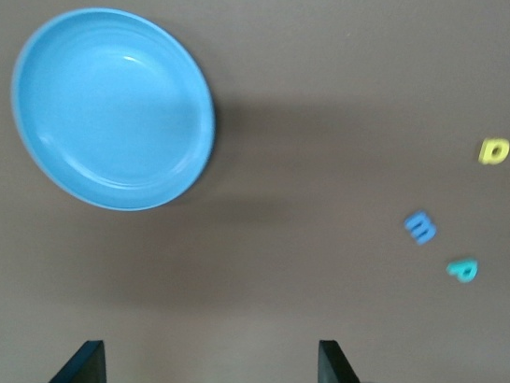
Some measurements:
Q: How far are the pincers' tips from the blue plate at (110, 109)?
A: 29.3 cm
